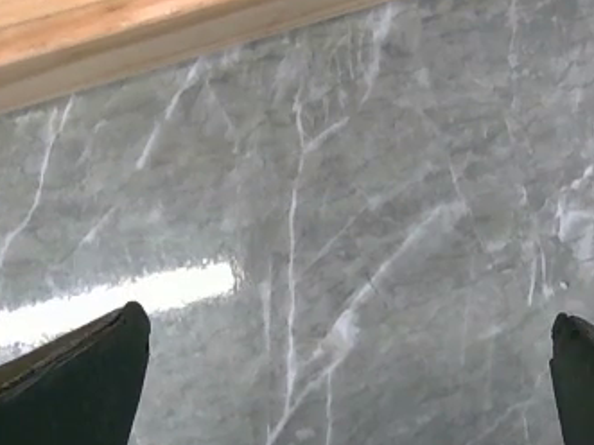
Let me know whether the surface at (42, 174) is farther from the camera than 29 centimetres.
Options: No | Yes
Yes
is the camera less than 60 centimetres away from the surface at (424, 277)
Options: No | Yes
Yes
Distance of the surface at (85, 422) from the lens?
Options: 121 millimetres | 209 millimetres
121 millimetres
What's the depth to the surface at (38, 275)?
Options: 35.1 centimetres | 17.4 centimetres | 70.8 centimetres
35.1 centimetres
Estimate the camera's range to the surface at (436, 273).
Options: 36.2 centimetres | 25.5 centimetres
36.2 centimetres
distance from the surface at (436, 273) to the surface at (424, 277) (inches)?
0.3 inches.
